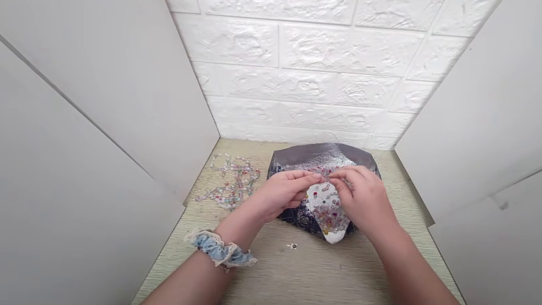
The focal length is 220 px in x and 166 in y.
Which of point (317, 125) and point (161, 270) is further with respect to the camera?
point (317, 125)

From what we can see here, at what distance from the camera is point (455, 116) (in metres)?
0.289

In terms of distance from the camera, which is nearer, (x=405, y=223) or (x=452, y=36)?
(x=452, y=36)

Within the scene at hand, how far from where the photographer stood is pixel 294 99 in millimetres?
400

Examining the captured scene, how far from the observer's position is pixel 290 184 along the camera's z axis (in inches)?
10.53

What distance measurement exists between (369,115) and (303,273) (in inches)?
14.28

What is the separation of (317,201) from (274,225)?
9.0 centimetres

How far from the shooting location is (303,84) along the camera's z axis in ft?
1.223

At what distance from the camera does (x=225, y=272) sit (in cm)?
23.1

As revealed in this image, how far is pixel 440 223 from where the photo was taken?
0.957ft

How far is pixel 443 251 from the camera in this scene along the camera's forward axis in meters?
0.276

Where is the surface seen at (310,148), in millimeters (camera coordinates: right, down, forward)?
(77, -9, 417)

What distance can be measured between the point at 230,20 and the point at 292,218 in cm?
37.3

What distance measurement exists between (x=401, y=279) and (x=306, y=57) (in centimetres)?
39.7

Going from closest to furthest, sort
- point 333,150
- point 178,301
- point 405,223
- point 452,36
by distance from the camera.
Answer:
point 178,301
point 452,36
point 405,223
point 333,150

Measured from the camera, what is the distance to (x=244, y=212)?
0.249 m

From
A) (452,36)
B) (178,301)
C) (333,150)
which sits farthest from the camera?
(333,150)

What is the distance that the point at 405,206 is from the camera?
0.345 metres

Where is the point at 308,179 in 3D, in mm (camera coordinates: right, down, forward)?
(50, 46, 277)

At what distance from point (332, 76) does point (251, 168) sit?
25.7 centimetres

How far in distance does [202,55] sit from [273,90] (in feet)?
0.404

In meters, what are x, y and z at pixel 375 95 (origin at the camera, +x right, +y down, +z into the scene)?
(0.181, -0.132, 0.364)
